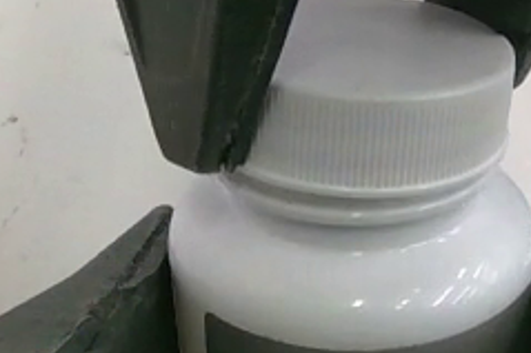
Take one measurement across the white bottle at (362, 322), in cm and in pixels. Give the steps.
Actual span ≈ 4.3 cm
Opposite edges: (179, 304), (517, 338)
Span in the image = √((517 - 179)² + (338 - 304)²) = 340 px
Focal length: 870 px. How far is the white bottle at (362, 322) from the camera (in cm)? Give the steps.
Distance from the camera = focal length × actual span / span in the image = 870 × 4.3 / 340 = 11.0 cm
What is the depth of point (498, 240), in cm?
10.8
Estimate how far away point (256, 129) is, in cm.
9.8
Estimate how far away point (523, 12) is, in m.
0.107
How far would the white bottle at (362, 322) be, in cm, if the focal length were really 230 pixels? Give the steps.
Distance from the camera = focal length × actual span / span in the image = 230 × 4.3 / 340 = 2.9 cm
